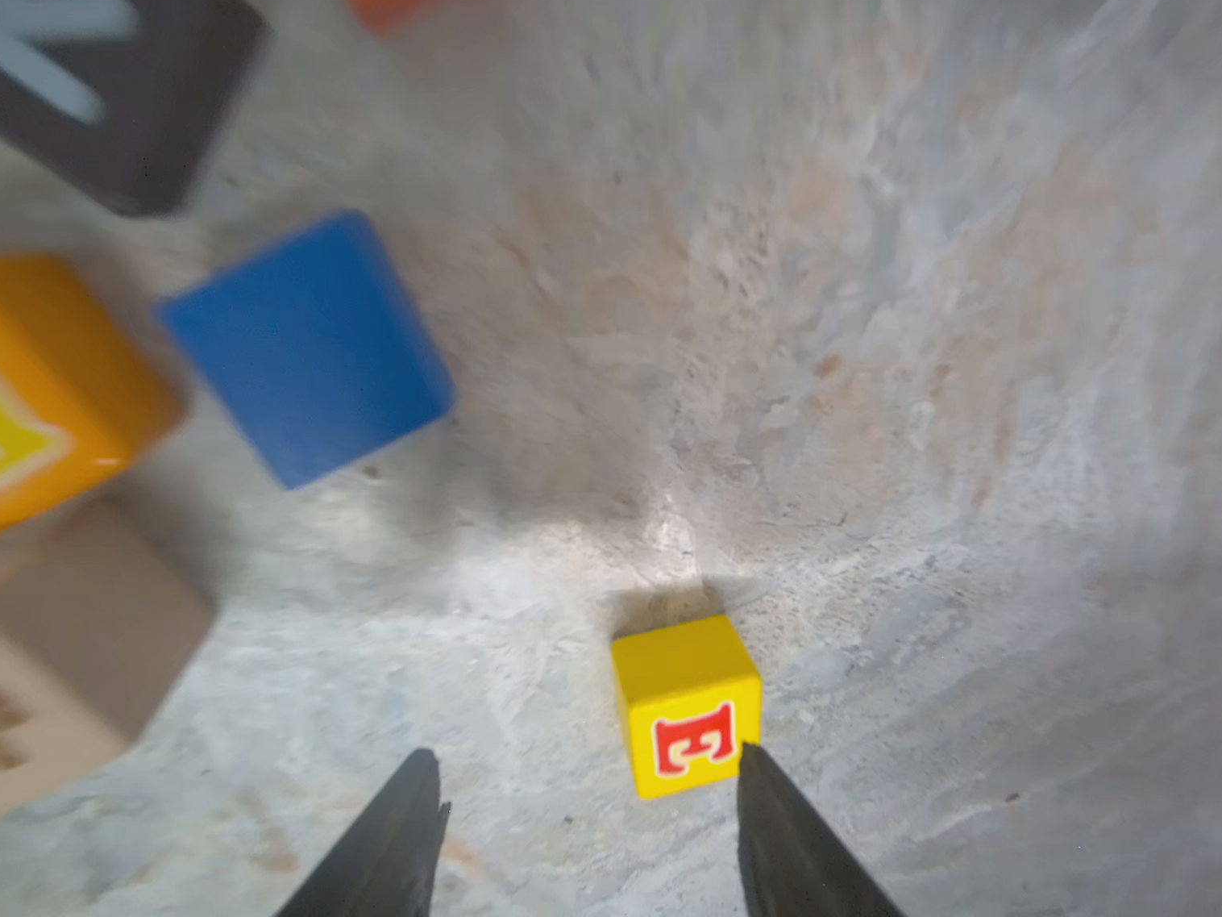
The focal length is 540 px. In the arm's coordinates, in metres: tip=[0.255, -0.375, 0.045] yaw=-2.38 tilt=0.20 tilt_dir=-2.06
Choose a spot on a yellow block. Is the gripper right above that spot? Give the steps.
Yellow block: at (687, 677)
Where the gripper would land: (566, 639)
Offset right in the image: about 0.023 m
Offset up in the image: about -0.002 m
Image right, in the arm's axes = (cos(yaw), sin(yaw)) = (cos(-2.38), sin(-2.38)) = (-0.724, -0.690)
Image up, in the arm's axes = (-sin(yaw), cos(yaw)) = (0.690, -0.724)
Move = offset right * image right + offset up * image up = 0.023 * (-0.724, -0.690) + (-0.002) * (0.690, -0.724) = (-0.018, -0.014) m
Goal = tip + move = (0.255, -0.375) + (-0.018, -0.014) = (0.237, -0.389) m
Distance to move = sqrt((-0.018)^2 + (-0.014)^2) = 0.023 m
Lined up (within 0.02 m)? 0.023 >= 0.02, so no
